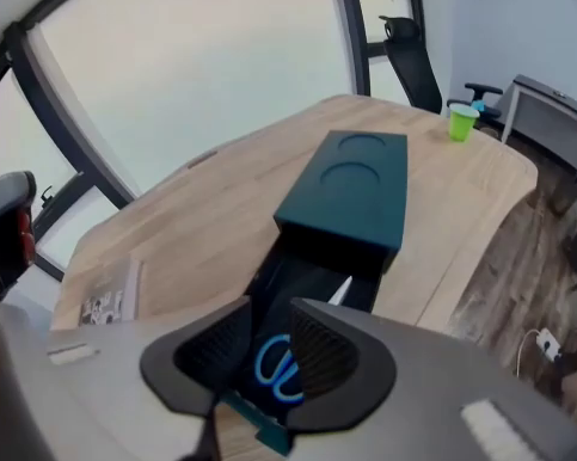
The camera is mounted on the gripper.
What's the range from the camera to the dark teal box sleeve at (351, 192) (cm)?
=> 22.9 cm
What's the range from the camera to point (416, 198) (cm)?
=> 27.5 cm
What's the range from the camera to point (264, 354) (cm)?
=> 19.0 cm
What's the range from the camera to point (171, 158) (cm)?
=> 81.6 cm
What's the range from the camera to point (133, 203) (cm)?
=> 51.0 cm
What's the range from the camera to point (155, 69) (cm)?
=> 50.0 cm
